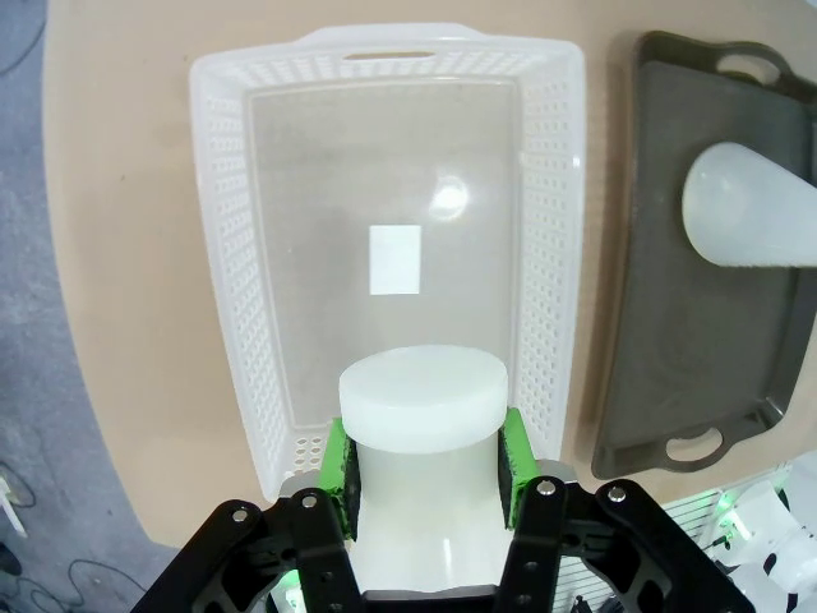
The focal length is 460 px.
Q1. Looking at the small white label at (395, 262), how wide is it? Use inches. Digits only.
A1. 1.4

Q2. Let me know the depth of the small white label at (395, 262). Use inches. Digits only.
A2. 12.7

